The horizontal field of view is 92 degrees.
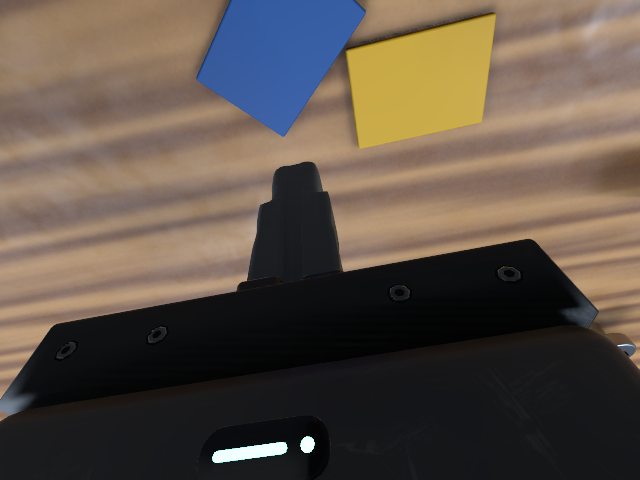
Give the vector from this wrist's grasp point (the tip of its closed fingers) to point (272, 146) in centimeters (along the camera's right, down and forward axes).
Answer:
(-3.3, -5.7, 13.3)

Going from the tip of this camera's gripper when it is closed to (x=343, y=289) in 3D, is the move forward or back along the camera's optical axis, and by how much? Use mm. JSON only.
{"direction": "back", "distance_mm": 86}

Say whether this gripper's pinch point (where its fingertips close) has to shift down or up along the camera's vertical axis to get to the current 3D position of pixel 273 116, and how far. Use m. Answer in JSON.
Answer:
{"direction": "up", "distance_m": 0.075}

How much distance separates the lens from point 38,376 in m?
0.063

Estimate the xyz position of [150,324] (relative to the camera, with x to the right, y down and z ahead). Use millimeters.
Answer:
(-37, 18, 67)

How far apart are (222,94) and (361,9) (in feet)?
0.390

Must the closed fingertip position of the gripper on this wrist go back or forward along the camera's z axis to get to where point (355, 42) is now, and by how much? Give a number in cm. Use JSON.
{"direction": "forward", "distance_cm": 8.5}

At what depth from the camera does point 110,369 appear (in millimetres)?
60

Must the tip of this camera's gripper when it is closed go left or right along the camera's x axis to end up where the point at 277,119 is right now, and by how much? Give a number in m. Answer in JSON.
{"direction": "left", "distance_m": 0.026}

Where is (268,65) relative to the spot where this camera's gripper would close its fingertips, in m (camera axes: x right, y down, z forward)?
(-0.029, -0.104, 0.084)

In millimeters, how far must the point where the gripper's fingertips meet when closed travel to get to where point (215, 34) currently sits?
152

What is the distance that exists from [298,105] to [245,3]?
0.243ft

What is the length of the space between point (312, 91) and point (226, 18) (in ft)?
0.249

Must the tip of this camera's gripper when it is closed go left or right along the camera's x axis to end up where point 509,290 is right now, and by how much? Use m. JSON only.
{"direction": "right", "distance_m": 0.044}

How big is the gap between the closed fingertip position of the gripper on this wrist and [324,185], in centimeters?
16.5

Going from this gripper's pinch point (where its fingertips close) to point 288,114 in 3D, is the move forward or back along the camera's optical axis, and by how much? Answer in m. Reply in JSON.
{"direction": "forward", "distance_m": 0.108}

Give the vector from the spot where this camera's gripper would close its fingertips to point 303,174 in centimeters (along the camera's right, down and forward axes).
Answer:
(0.3, 0.0, -1.8)

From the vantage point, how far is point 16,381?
2.47 inches

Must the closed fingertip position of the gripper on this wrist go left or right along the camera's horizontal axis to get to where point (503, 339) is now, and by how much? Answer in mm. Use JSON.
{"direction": "right", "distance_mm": 40}

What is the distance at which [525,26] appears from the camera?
234 millimetres
